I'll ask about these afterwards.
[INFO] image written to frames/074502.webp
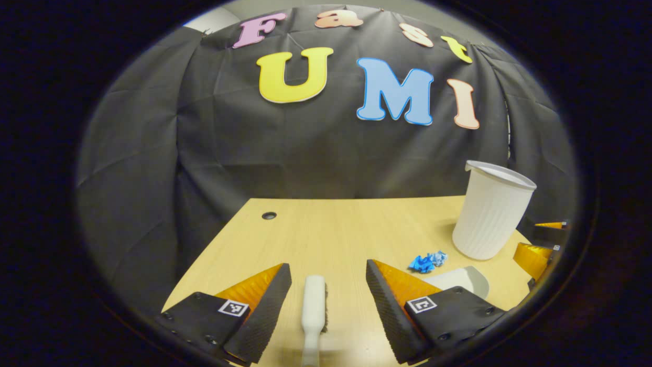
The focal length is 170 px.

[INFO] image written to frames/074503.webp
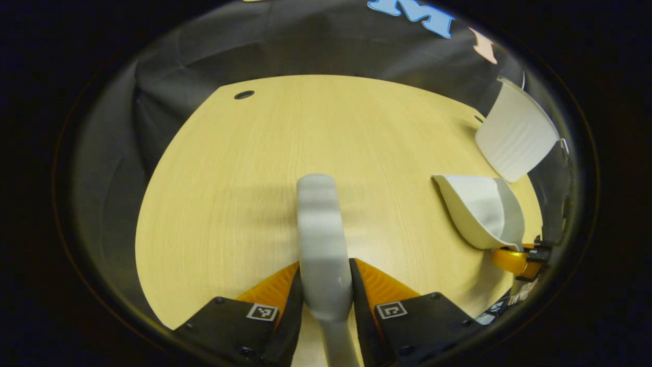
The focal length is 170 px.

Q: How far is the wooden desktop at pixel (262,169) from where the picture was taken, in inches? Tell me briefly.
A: About 9.2 in.
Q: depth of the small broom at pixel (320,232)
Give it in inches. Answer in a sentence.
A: It's roughly 4.9 in from the lens.
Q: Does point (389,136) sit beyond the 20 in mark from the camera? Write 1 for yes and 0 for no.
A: 0
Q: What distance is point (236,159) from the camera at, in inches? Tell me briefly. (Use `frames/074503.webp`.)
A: About 9.6 in from the camera.
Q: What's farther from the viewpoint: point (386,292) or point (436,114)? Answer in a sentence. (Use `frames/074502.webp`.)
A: The farther one is point (436,114).
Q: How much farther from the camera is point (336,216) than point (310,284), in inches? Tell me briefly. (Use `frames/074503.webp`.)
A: Roughly 1.4 in.
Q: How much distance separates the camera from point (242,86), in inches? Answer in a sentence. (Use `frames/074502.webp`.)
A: It's 17.7 in away.
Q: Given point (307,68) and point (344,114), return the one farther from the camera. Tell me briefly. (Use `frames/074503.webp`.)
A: Farther: point (307,68)
